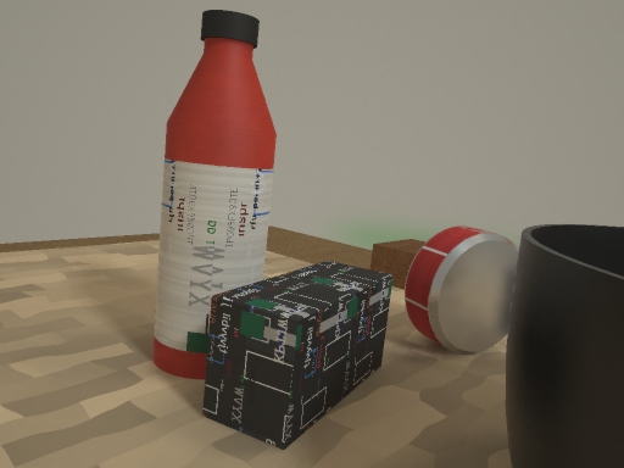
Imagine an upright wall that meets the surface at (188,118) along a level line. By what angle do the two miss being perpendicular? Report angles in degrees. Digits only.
68
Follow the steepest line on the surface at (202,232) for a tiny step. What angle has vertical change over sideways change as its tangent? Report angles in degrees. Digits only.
90
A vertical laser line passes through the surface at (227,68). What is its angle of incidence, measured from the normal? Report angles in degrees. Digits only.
66
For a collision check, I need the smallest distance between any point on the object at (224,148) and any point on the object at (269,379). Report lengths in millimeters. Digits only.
13
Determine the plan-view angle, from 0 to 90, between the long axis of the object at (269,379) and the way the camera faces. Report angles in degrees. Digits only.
28
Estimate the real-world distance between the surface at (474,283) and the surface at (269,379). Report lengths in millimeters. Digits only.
175
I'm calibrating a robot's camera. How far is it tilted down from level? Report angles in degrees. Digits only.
9
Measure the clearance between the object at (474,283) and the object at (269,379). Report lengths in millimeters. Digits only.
34
